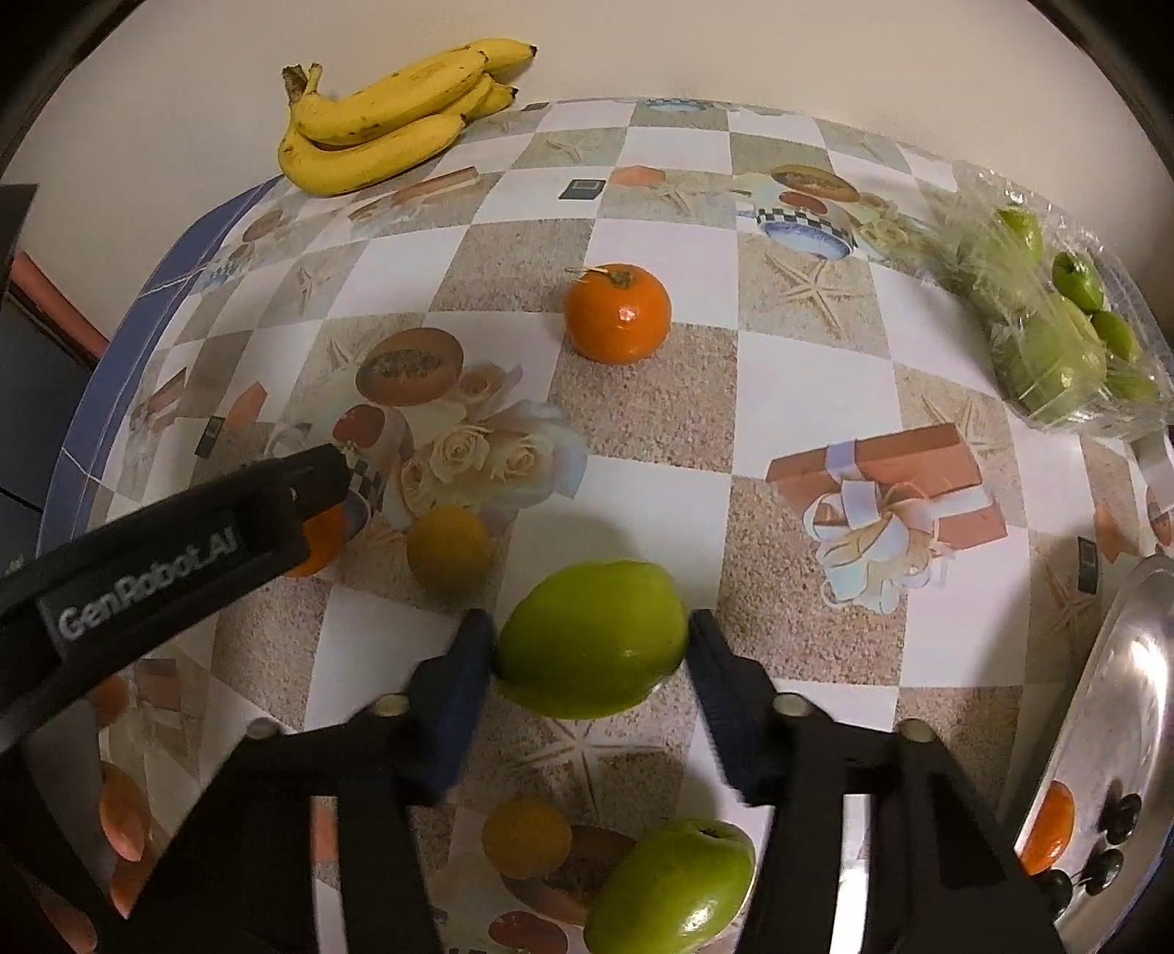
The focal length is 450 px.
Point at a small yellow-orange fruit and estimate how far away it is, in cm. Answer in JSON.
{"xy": [448, 546], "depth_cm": 12.4}
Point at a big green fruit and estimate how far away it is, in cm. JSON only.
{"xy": [591, 636], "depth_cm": 9.5}
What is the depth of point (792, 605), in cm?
12.2
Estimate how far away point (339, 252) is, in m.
0.212
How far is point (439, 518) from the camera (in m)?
0.126
